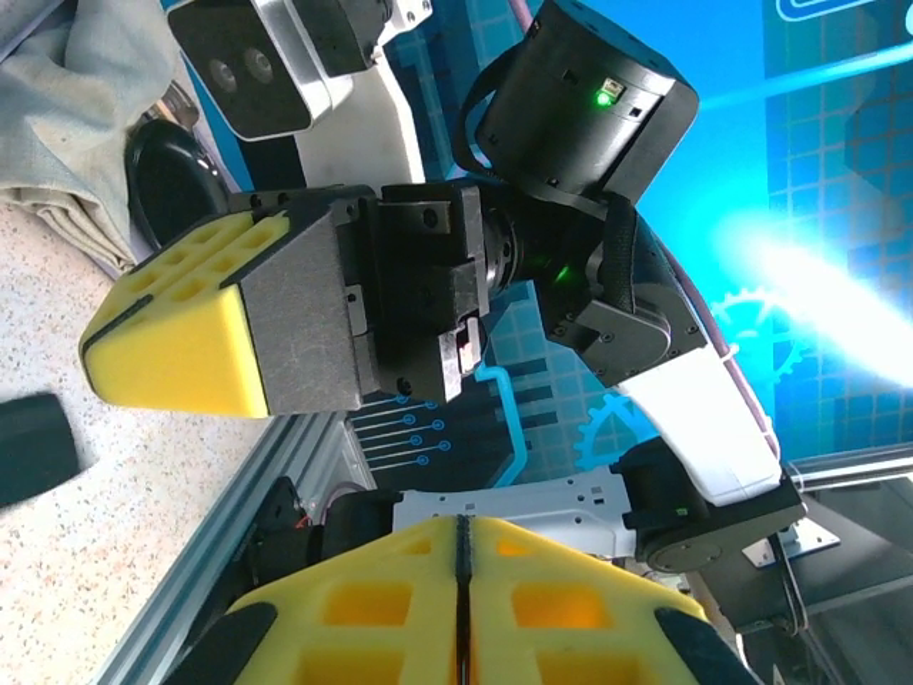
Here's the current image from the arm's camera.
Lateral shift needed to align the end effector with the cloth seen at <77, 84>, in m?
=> 0.254 metres to the left
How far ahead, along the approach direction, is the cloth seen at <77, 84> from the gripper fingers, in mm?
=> approximately 323 millimetres
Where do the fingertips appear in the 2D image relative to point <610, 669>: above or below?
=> above
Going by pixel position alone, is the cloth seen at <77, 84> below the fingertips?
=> no
